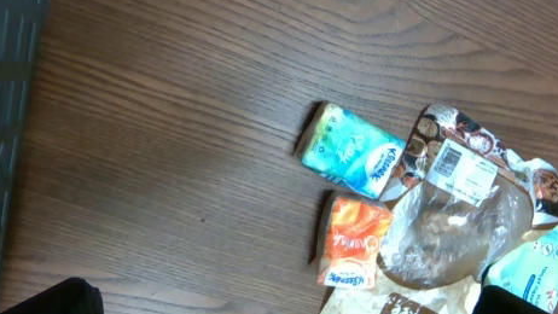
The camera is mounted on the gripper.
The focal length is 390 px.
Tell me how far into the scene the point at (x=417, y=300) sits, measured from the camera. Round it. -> Approx. 34 centimetres.
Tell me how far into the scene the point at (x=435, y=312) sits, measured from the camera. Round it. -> Approx. 34 centimetres.
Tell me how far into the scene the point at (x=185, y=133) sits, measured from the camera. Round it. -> Approx. 31 centimetres.
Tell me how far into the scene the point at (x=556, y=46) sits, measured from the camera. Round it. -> Approx. 35 centimetres.
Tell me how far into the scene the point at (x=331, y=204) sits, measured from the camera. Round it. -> Approx. 32 centimetres.
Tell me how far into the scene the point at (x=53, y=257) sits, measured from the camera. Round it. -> Approx. 31 centimetres.
